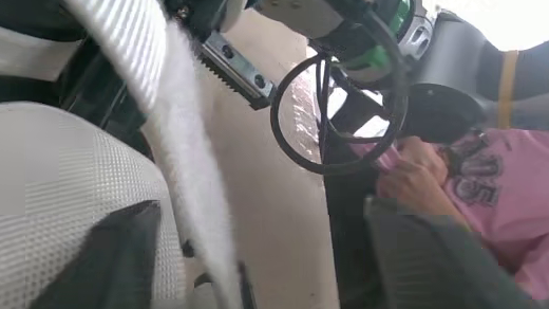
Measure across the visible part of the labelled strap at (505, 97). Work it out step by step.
Actual span ≈ 5.0 cm
Endpoints: (502, 128), (511, 50)
Span in pixels = √((511 − 502)² + (128 − 50)²) = 79 px
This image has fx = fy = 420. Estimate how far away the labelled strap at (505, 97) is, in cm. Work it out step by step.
Distance = focal length × actual span / span in pixels = 420 × 5.0 / 79 = 26.6 cm
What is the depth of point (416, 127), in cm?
28.7
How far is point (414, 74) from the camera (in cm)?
26.5
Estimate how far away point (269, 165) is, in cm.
31.8
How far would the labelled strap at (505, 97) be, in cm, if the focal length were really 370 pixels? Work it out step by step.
Distance = focal length × actual span / span in pixels = 370 × 5.0 / 79 = 23.4 cm
